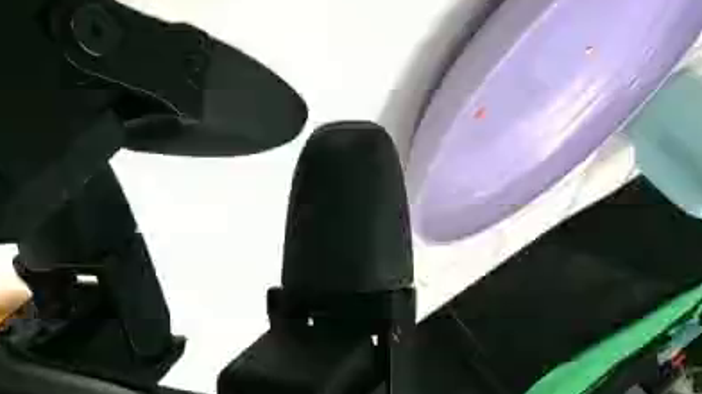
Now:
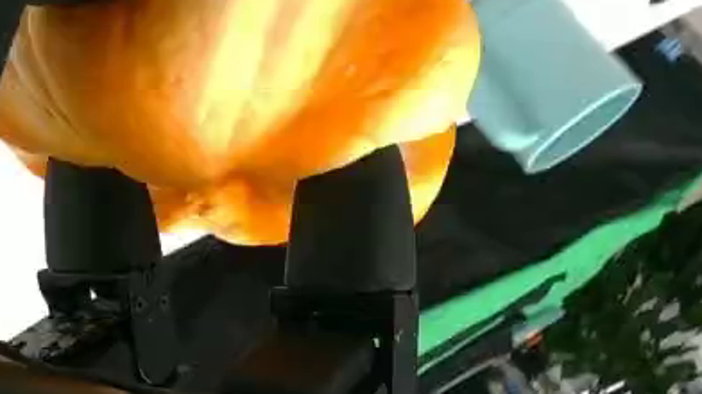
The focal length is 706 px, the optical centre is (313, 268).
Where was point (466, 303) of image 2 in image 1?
[625, 335]
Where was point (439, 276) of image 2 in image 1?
[598, 314]
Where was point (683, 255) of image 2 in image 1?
out of view
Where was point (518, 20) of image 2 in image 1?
[691, 110]
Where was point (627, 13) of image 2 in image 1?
out of view
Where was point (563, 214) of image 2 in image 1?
out of view
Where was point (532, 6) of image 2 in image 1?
[701, 96]
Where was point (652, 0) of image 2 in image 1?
out of view
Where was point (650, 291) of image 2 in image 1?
out of view
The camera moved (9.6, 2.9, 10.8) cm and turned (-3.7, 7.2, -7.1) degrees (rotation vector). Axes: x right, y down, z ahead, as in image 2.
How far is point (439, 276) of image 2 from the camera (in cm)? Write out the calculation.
Match in image 1: (598, 314)
Lens distortion: small
With the camera's turn undone = (598, 314) rotated by (3.7, -7.2, 7.1) degrees = (494, 295)
Shift in x = 494 - 439 = 55 px
Pixels from centre = 494 - 313 = 181 px
Depth = (focal length * move right - pixels from centre * move ahead) / shift = (706 * 9.6 - 181 * 10.8) / 55 = (6777.6 - 1954.8) / 55 = 4822.8 / 55 = 87.7 cm
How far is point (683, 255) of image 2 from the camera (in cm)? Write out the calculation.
Match in image 1: out of view, so can't triangulate
Depth by eye: about 389.6 cm
